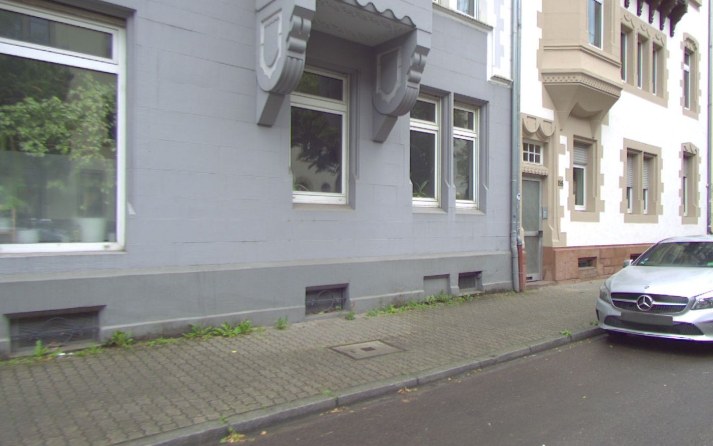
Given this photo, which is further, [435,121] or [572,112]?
[572,112]

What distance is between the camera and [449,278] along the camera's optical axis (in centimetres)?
901

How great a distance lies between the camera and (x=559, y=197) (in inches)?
445

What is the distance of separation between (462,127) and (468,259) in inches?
126

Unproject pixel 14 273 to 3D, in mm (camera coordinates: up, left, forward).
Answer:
(-485, 3384, 5175)

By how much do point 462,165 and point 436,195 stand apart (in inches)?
79.5

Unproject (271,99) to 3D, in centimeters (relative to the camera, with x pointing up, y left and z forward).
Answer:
(154, 109, 658)

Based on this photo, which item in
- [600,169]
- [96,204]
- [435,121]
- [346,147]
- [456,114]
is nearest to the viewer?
[96,204]

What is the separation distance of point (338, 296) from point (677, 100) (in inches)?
546

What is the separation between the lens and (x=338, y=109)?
7877 mm

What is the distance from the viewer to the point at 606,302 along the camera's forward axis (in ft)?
22.2

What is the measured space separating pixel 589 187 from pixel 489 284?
4869mm

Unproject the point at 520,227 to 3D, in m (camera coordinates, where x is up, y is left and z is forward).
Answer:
(-0.10, -3.46, 10.41)

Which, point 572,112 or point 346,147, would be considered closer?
point 346,147

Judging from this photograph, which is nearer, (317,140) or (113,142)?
(113,142)

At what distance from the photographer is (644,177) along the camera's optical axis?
14.0 m

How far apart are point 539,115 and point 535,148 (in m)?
0.77

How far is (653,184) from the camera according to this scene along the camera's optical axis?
48.4ft

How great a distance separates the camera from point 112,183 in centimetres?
598

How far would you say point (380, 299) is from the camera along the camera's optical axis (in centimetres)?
790

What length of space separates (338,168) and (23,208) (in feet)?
13.9

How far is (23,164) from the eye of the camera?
5.51m

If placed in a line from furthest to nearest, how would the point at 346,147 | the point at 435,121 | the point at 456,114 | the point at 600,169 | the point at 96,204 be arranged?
the point at 600,169
the point at 456,114
the point at 435,121
the point at 346,147
the point at 96,204
